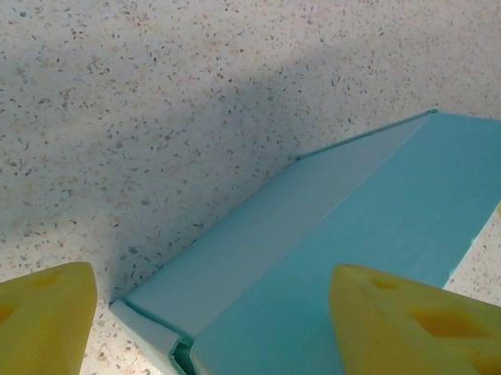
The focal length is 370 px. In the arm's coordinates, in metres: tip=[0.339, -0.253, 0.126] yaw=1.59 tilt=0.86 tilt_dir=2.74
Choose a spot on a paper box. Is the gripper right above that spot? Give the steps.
Paper box: at (398, 199)
Going straight down, the gripper lands at: (118, 269)
Error right in the image: about 0.077 m
Error up in the image: about 0.027 m
Image right, in the arm's axes = (cos(yaw), sin(yaw)) = (cos(1.59), sin(1.59)) = (-0.019, 1.000)
Image up, in the arm's axes = (-sin(yaw), cos(yaw)) = (-1.000, -0.019)
Move = error right * image right + error up * image up = 0.077 * (-0.019, 1.000) + 0.027 * (-1.000, -0.019) = (-0.028, 0.076) m
Target = tip + move = (0.339, -0.253) + (-0.028, 0.076) = (0.311, -0.177) m
Length of the move = sqrt((-0.028)^2 + 0.076^2) = 0.081 m
Lined up (within 0.02 m)? 0.081 >= 0.02, so no
